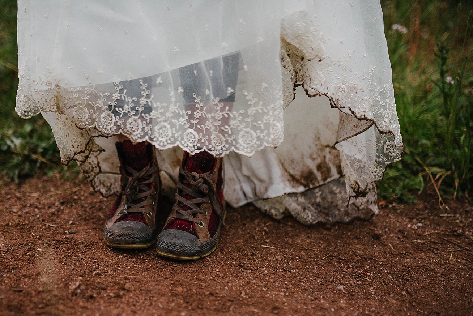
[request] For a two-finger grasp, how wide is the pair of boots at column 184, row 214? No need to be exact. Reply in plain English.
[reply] 19 centimetres, roughly.
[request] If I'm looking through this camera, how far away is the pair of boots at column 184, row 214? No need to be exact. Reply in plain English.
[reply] Approximately 70 centimetres.
